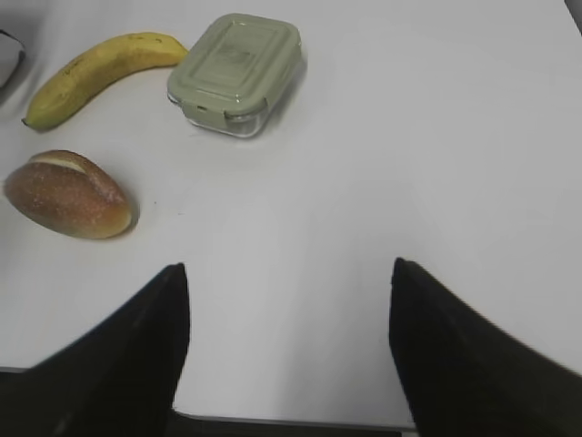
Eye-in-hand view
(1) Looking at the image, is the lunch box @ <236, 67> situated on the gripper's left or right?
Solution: left
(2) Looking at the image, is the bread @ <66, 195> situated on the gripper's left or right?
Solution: left
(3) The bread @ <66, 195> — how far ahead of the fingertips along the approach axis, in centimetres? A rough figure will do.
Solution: ~24 centimetres
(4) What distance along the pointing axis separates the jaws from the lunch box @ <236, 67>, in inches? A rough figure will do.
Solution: ~14 inches
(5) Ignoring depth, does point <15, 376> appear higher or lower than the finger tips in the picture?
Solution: lower
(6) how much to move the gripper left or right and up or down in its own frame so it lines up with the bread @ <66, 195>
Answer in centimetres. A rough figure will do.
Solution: left 18 centimetres / down 7 centimetres
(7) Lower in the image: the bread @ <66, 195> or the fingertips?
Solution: the fingertips
